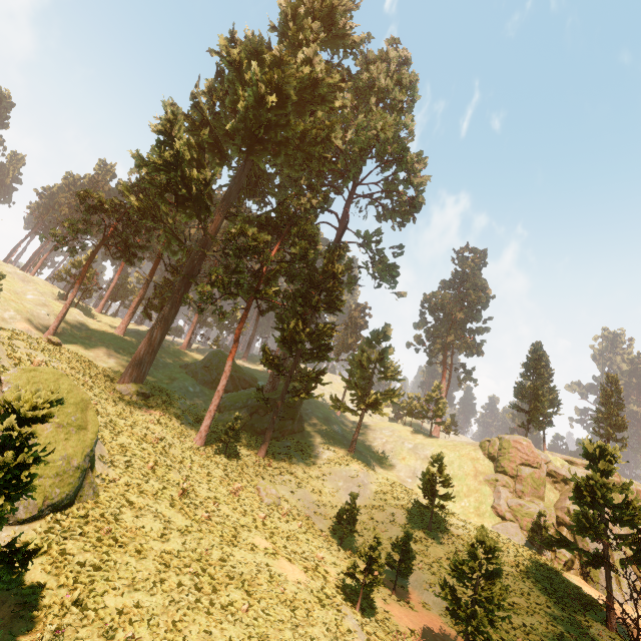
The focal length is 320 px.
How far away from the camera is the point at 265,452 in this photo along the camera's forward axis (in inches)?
1207

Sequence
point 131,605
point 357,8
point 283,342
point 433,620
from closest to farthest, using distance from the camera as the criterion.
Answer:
1. point 131,605
2. point 433,620
3. point 283,342
4. point 357,8

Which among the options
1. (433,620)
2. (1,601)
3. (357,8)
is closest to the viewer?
(1,601)

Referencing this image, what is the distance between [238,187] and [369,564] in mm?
37272

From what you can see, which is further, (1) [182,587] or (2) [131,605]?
(1) [182,587]

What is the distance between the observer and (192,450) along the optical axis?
24.7 metres

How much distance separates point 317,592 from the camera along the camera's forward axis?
14.8 metres

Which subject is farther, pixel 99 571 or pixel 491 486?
pixel 491 486

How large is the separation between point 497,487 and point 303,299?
30.2 m

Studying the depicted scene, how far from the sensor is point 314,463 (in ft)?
109

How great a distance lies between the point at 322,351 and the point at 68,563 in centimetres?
2390

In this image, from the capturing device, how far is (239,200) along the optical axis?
46.4m

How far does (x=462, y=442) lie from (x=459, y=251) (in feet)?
145

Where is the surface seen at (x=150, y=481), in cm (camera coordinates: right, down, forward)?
(-908, 860, 1714)

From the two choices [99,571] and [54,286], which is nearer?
[99,571]

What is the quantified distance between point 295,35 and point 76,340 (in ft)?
146

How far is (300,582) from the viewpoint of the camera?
15070 mm

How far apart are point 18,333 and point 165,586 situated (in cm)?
2405

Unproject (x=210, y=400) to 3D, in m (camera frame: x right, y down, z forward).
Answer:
(-13.45, 9.77, 39.31)

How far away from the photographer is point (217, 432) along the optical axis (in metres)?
32.0

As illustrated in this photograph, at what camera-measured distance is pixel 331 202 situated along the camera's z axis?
156ft

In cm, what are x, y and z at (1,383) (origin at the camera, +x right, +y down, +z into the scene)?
(-1253, 246, 1259)

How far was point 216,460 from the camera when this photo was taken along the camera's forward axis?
25.4 metres
